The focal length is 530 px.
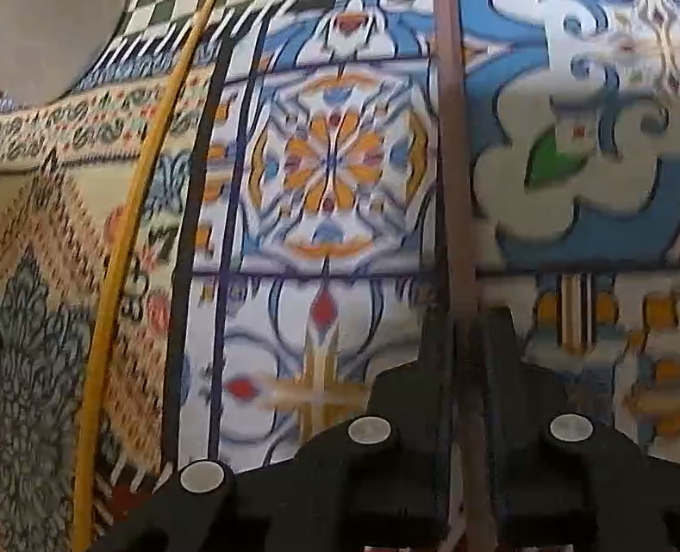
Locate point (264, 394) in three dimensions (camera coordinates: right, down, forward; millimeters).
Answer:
(-22, 33, 147)

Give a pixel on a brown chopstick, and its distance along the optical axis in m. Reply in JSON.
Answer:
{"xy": [453, 142], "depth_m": 0.138}

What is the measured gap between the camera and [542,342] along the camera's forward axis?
121mm

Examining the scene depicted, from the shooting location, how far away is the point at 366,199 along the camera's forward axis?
5.73 inches

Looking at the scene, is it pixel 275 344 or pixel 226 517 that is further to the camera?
pixel 275 344

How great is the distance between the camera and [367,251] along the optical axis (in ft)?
0.469

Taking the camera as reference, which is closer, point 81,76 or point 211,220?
point 211,220

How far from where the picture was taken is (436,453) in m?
0.073

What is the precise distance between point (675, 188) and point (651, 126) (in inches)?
0.74

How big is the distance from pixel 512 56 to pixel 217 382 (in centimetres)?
12.9

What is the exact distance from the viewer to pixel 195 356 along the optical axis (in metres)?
0.158

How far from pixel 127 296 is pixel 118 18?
133mm

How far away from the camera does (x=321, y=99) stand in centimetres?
15.8

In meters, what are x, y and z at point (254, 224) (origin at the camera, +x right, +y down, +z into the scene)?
(-0.026, -0.015, 0.159)

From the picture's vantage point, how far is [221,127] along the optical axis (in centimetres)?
17.1

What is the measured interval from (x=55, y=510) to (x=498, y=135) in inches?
8.16

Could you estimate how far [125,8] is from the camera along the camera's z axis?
21.7 cm

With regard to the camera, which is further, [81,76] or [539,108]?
[81,76]
